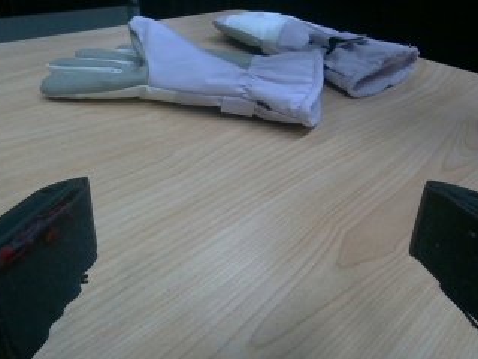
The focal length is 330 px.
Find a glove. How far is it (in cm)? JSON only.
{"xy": [368, 63], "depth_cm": 31.5}
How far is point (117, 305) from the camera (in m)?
0.136
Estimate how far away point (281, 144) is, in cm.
24.4
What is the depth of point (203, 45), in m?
0.430
